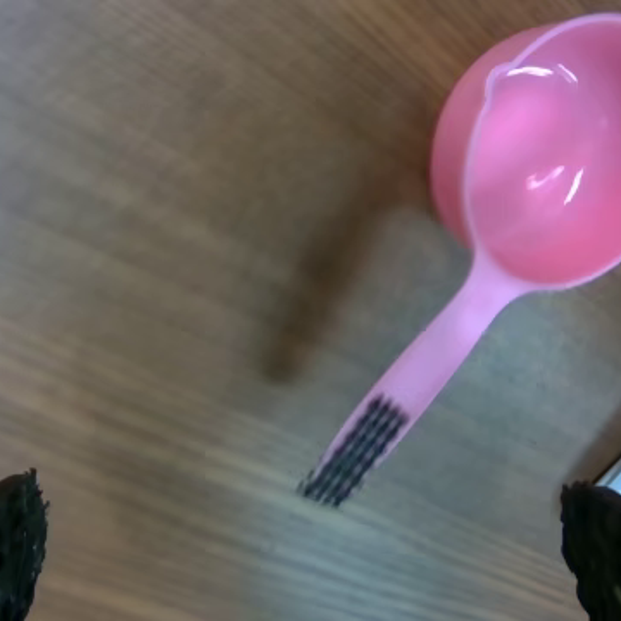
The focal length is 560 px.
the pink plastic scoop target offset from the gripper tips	7.9 centimetres right, 4.9 centimetres up, 11.4 centimetres forward
